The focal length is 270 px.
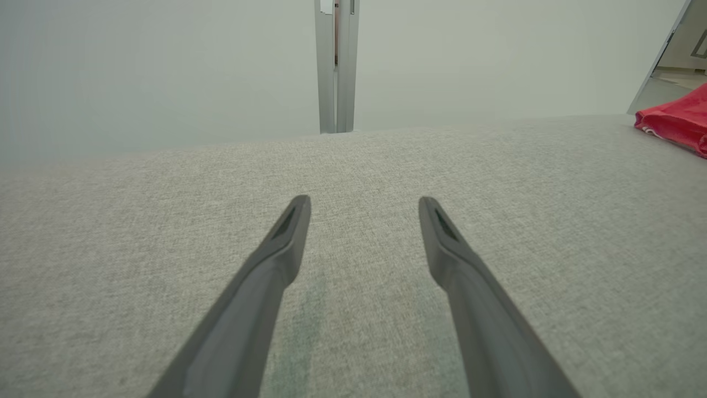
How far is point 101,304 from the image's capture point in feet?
0.36

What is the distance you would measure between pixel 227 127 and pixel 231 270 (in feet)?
1.55

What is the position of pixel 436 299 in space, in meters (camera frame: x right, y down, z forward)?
(0.037, 0.048, 0.119)

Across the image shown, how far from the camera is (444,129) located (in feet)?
1.01

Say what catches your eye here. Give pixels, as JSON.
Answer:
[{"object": "garment", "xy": [674, 122]}]

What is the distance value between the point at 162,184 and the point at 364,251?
0.503ft

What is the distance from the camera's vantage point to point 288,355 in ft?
0.32

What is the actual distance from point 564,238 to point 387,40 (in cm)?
49.6

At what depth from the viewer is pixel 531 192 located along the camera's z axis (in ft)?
0.63

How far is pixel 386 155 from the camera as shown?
23.6 cm

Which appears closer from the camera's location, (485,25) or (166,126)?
(166,126)

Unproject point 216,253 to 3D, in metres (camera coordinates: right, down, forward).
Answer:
(-0.070, 0.032, 0.136)

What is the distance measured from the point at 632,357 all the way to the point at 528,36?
2.379ft

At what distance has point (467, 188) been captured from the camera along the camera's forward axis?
0.634 ft

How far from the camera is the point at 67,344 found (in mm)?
96

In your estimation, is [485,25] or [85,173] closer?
[85,173]

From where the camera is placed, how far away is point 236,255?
0.14m

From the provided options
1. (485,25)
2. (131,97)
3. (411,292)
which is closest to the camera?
(411,292)
